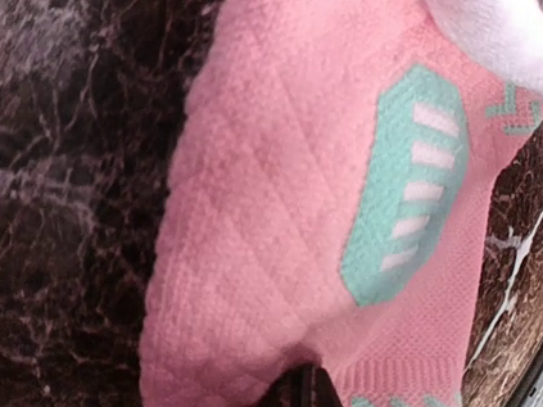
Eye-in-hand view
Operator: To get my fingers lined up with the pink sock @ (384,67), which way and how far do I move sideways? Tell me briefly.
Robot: Close to 0.6 in to the right.
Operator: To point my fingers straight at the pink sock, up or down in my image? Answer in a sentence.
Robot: I'd say up.
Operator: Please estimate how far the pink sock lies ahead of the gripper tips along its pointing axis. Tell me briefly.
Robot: 0.9 in along the approach axis.
